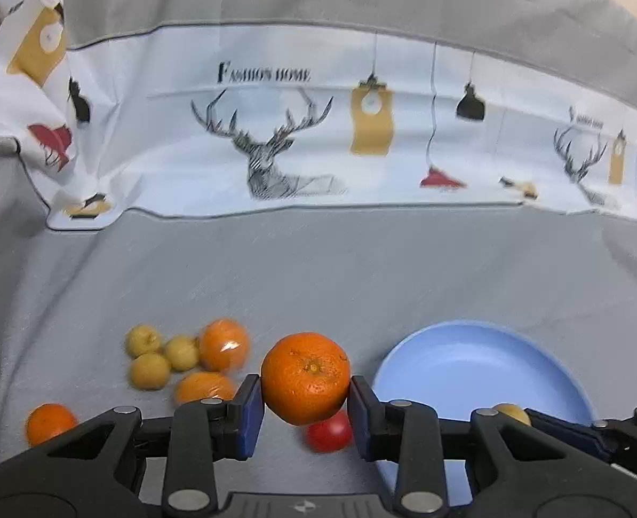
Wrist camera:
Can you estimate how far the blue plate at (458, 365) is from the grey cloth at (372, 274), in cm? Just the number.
12.7
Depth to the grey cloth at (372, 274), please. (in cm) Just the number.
39.0
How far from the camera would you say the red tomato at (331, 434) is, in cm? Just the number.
23.5
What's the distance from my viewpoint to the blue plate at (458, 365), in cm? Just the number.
30.6
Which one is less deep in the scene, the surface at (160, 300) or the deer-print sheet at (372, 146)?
surface at (160, 300)
